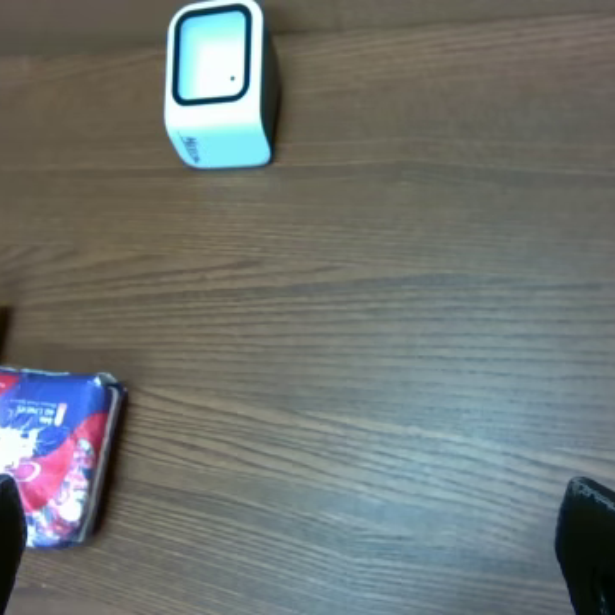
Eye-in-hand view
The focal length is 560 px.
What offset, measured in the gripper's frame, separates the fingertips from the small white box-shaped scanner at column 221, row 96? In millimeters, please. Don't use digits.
Fifty-nine millimetres left, thirty-seven millimetres up, four hundred twenty-five millimetres forward.
